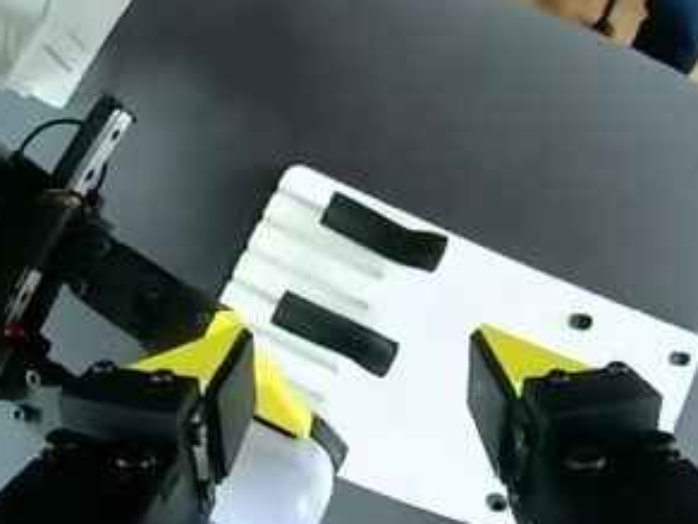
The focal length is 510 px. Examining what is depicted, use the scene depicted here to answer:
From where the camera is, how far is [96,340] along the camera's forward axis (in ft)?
0.994

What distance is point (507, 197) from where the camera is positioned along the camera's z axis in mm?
301

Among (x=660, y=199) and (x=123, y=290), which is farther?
(x=660, y=199)

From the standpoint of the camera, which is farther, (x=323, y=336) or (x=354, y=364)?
(x=354, y=364)

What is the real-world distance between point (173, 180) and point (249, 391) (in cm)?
23.6

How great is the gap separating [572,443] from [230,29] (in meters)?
0.335

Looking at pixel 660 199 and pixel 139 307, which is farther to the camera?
pixel 660 199

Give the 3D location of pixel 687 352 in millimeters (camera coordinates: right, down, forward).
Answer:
(215, 71, 275)

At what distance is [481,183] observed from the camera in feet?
0.992

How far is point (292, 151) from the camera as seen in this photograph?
12.19 inches

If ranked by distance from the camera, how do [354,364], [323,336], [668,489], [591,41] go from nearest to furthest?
[668,489]
[323,336]
[354,364]
[591,41]

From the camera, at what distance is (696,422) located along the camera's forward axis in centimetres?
27.8

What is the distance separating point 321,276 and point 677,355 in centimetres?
23.3

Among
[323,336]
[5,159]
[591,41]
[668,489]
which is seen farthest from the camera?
[591,41]

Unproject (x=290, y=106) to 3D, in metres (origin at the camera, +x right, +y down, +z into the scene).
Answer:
(-0.038, -0.099, 0.313)

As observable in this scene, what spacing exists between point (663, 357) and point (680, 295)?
0.044 metres

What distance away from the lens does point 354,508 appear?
28.5 cm

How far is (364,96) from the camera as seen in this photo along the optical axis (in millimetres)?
311

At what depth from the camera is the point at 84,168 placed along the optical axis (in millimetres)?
137

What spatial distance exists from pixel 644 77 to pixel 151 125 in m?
0.352

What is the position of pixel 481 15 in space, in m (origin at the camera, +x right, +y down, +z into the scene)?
(0.093, -0.169, 0.314)

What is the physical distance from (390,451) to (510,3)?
309 millimetres

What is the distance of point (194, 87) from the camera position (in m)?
0.318
